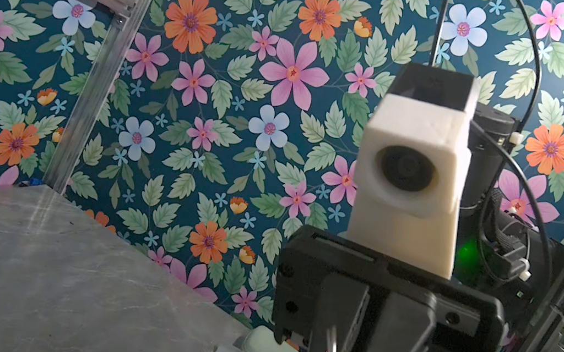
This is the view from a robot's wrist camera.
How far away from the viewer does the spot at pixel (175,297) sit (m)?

0.730

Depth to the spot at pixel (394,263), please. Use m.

0.174

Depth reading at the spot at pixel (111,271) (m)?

0.715

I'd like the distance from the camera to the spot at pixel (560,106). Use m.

0.605

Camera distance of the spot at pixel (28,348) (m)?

0.515

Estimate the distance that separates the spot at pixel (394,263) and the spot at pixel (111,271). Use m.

0.655

